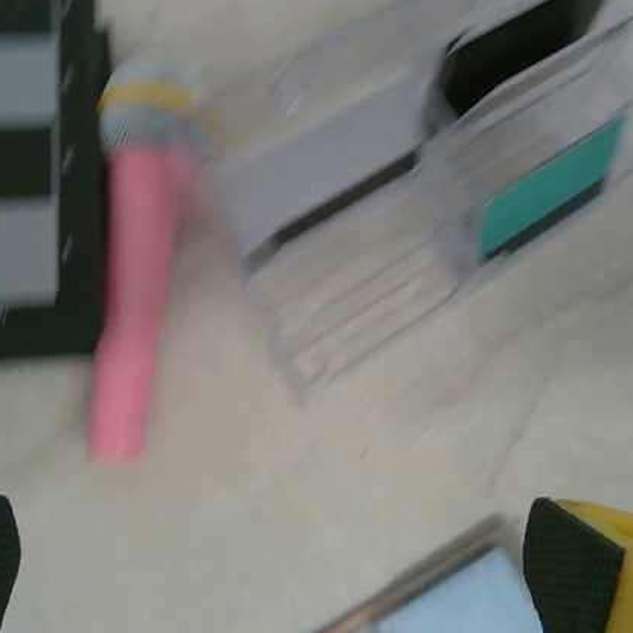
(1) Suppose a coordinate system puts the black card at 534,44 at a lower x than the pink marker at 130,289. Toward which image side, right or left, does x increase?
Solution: left
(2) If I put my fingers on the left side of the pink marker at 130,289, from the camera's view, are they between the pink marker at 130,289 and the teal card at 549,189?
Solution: no
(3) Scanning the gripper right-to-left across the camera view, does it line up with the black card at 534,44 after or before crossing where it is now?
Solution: before
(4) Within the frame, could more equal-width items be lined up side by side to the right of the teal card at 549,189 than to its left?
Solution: no
